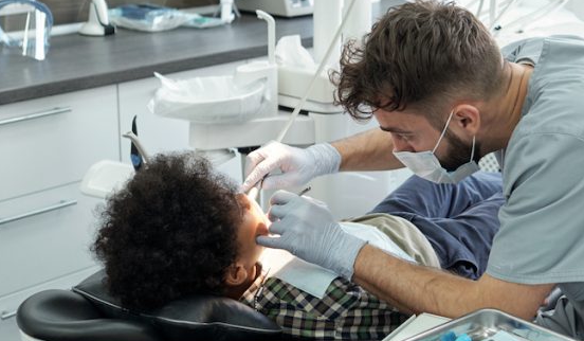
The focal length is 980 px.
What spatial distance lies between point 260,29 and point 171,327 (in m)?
1.88

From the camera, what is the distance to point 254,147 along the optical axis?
2.09 meters

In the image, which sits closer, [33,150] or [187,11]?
[33,150]

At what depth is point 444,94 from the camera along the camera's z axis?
4.75 feet

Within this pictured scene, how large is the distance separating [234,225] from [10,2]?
4.73 ft

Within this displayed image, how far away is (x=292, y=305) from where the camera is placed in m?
1.56

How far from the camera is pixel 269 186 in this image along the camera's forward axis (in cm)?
190

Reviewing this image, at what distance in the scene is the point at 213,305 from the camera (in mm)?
1455

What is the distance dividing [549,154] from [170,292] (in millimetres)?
581

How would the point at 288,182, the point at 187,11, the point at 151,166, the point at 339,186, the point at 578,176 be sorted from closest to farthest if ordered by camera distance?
1. the point at 578,176
2. the point at 151,166
3. the point at 288,182
4. the point at 339,186
5. the point at 187,11

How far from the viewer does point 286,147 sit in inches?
75.3

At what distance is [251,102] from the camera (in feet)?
6.44

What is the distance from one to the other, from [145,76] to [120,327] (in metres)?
1.33

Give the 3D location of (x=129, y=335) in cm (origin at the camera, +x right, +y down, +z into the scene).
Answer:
(-22, 22, 135)

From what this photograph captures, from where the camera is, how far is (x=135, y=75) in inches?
101

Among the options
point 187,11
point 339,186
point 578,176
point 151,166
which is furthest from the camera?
point 187,11

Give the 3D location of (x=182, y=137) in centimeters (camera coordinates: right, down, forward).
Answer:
(-31, -9, 278)

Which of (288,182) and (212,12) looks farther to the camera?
(212,12)

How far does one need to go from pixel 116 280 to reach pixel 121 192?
0.47ft

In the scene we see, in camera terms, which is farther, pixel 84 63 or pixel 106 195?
pixel 84 63

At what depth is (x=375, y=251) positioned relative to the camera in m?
1.52

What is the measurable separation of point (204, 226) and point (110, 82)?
110 cm

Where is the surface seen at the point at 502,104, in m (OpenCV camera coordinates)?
(0.32, -0.10, 1.49)
